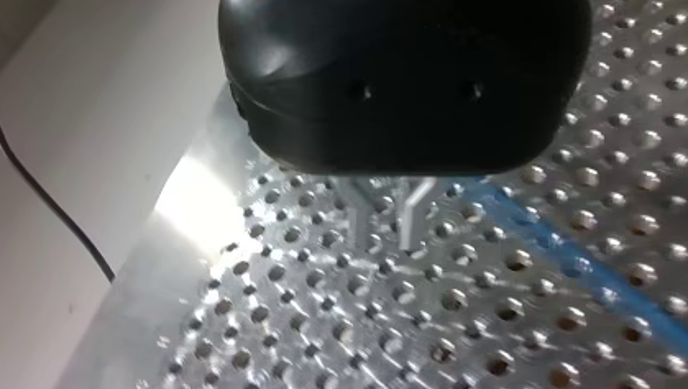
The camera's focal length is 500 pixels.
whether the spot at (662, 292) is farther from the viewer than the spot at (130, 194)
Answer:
no
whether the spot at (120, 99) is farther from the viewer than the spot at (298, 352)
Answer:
yes
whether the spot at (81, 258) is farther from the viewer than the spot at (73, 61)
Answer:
no
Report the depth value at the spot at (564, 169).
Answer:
~20.2 centimetres
